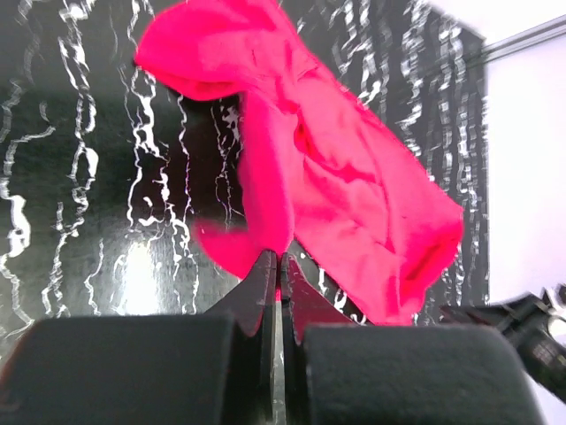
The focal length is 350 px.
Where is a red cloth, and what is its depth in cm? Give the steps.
Location: (327, 176)
Opposite edges: (149, 25), (410, 316)
Apparent size = sqrt((410 - 149)^2 + (316 - 25)^2) = 391 px
Actual size ≈ 53.5 cm
Distance from the camera = focal length * actual size / apparent size = 350 * 53.5 / 391 = 47.9 cm
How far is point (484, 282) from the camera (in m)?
0.731
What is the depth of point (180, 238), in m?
0.376
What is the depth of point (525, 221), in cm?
73.4
